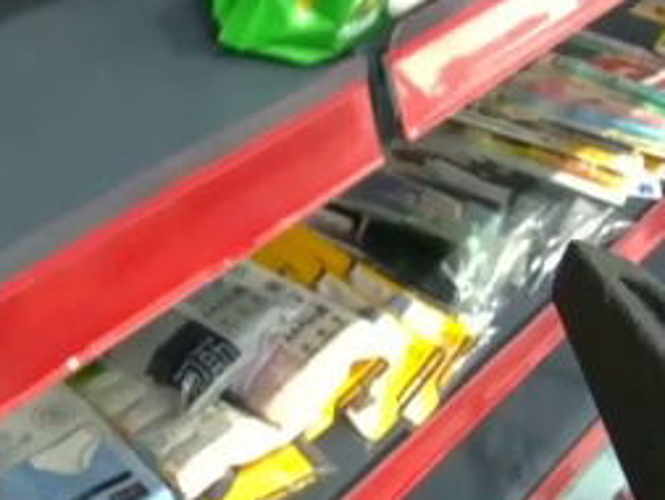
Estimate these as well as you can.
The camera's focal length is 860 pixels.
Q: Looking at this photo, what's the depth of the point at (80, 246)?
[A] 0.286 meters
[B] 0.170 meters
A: A
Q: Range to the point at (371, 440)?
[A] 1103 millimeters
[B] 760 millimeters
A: B
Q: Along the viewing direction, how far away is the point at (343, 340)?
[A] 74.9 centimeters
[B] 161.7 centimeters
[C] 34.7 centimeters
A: A
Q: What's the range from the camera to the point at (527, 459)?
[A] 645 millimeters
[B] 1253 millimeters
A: B
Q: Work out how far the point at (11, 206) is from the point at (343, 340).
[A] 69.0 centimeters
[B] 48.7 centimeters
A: B
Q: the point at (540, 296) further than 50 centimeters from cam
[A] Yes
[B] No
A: A
